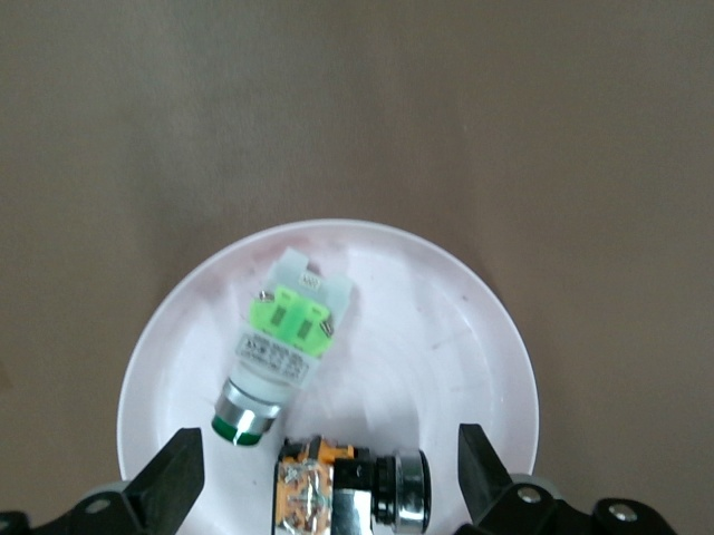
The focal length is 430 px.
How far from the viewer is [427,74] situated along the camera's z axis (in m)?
0.204

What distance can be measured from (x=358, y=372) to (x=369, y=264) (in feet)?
0.171

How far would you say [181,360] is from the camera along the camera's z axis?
7.72 inches

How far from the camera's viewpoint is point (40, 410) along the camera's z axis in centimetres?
19.8

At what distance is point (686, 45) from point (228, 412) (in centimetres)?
27.7

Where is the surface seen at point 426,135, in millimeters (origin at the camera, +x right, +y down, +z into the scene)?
(32, -65, 205)

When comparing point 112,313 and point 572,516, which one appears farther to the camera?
point 112,313

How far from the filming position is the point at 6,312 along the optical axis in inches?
7.67

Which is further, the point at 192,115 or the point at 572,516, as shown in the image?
the point at 192,115

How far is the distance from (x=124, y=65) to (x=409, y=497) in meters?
0.230

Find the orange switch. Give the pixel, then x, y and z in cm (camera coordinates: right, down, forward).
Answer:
(346, 496), at (-0.6, 9.4, 18.1)

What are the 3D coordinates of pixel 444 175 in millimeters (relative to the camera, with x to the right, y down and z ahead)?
(40, -46, 207)

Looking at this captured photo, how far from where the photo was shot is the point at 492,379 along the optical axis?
20.9 centimetres

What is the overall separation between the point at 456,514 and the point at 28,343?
0.218 meters

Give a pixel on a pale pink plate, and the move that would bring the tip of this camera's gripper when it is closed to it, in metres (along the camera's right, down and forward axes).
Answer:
(446,290), offset (0.051, -0.054, 0.040)

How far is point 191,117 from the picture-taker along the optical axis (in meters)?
0.197

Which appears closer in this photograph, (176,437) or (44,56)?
(176,437)

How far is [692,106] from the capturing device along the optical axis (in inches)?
8.43

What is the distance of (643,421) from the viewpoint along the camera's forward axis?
0.219 meters
